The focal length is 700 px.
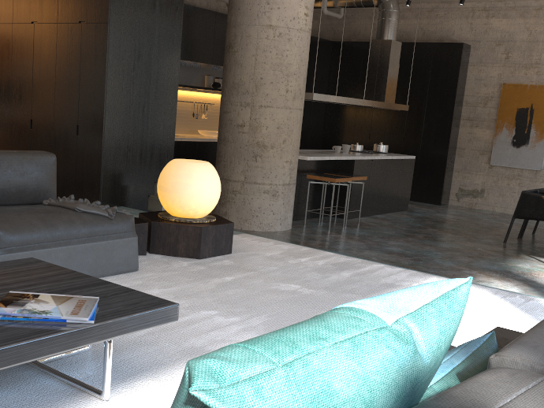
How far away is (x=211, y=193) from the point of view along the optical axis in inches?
194

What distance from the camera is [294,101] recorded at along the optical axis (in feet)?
28.9

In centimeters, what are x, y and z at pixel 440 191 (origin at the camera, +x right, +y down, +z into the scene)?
(320, -23, 1356)

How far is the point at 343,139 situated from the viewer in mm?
14671

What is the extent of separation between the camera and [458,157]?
13.7m

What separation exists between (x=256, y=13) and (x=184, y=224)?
445 cm

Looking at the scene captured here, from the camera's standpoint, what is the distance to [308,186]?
378 inches

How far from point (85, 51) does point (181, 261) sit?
291 centimetres

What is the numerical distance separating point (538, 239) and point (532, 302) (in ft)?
20.8

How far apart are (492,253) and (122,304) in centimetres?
714

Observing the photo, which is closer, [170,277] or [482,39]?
[170,277]

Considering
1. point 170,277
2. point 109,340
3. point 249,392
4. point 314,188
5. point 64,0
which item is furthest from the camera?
point 314,188

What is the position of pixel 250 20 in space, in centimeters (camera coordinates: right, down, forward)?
(-27, -221, 855)

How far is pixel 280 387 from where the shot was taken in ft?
2.56

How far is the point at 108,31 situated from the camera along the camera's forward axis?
643 centimetres

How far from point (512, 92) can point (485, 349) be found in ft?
40.7

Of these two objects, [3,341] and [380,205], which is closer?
[3,341]

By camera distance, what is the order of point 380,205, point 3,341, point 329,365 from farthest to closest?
point 380,205
point 3,341
point 329,365

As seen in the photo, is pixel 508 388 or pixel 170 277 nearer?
pixel 508 388

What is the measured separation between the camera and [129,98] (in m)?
6.76

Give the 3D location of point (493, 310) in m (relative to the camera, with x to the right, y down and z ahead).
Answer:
(1.31, 0.63, 4.19)

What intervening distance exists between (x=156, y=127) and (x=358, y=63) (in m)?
8.10

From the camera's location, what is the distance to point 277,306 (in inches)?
150
